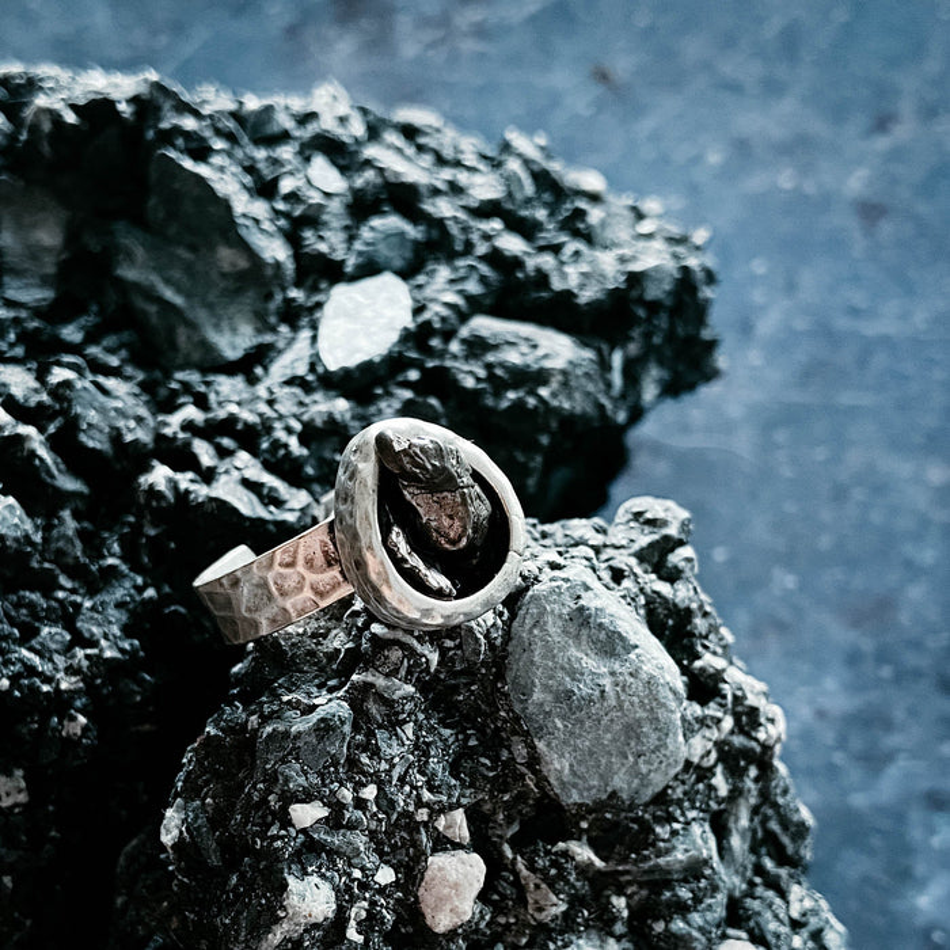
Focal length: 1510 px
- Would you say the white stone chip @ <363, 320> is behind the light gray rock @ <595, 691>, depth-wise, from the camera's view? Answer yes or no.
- Yes
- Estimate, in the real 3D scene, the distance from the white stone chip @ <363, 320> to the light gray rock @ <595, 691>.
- 0.054 m
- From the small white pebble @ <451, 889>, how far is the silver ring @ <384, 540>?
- 0.029 m
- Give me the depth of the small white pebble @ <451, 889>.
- 0.123 m
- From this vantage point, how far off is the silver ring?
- 0.123 m
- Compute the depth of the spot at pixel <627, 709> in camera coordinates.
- 0.127 m
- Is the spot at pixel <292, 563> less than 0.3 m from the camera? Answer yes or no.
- Yes
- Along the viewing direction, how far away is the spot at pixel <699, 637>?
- 0.140 m
